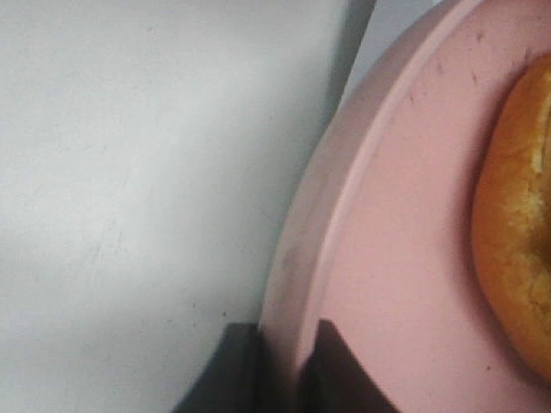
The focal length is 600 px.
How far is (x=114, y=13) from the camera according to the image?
185mm

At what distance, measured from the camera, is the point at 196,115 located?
206 millimetres

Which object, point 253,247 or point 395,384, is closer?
point 395,384

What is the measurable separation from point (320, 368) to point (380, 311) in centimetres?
5.7

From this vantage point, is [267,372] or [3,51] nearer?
[267,372]

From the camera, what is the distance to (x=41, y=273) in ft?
0.605

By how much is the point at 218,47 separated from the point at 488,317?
0.122 m

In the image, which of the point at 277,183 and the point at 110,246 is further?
the point at 277,183

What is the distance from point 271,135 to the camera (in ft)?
0.737

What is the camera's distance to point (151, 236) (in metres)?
0.203

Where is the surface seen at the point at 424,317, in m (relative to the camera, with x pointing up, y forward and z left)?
(-0.029, 0.158, -0.039)

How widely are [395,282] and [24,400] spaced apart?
120 millimetres

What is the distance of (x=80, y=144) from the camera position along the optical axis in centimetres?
18.5

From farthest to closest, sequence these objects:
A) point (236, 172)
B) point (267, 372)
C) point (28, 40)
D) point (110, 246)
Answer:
point (236, 172), point (110, 246), point (28, 40), point (267, 372)

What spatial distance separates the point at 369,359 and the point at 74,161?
0.346 ft

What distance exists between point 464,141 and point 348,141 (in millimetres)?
63

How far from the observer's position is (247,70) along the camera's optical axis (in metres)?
0.215

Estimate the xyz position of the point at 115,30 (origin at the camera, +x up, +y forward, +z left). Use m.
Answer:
(0.054, 0.186, 0.049)

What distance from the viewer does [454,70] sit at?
0.153m

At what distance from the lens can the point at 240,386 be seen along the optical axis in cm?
8.9

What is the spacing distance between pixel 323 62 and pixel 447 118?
0.088m

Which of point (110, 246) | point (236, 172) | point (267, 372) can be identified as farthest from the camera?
point (236, 172)

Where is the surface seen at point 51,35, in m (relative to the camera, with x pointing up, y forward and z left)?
(0.049, 0.176, 0.065)
